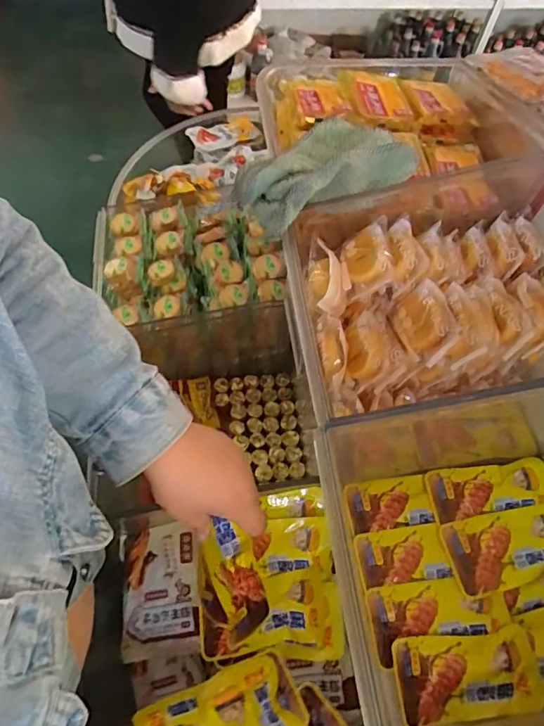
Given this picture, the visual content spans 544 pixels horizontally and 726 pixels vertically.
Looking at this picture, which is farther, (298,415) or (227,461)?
(298,415)

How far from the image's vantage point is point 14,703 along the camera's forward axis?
8.83 inches

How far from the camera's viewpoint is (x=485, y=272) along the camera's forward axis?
0.52 metres

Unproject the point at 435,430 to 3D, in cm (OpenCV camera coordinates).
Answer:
(18.8, 7.8, 56.4)

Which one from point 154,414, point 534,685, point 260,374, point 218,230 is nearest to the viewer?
point 154,414

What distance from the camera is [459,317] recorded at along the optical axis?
1.602ft

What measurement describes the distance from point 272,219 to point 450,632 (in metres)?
0.45

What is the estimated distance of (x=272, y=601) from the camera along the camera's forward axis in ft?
1.70

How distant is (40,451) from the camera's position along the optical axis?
0.925 feet

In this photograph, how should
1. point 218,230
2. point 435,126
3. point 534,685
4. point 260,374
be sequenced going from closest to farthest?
point 534,685
point 435,126
point 218,230
point 260,374

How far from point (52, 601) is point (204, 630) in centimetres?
29.6

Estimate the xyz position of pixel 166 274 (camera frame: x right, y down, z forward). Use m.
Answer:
(-0.157, -0.132, 0.730)

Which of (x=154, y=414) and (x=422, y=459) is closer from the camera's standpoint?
(x=154, y=414)

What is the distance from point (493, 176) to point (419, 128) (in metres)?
0.17

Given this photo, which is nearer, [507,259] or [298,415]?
[507,259]

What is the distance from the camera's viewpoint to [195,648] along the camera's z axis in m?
0.54

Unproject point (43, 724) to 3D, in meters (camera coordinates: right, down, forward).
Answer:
(-0.112, 0.176, 0.239)

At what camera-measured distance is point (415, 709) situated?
451mm

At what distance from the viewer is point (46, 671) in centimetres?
24.7

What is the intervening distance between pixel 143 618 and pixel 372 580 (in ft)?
0.89

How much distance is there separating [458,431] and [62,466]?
1.420 ft

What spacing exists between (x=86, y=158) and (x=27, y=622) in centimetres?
228.4

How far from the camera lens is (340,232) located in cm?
57.9
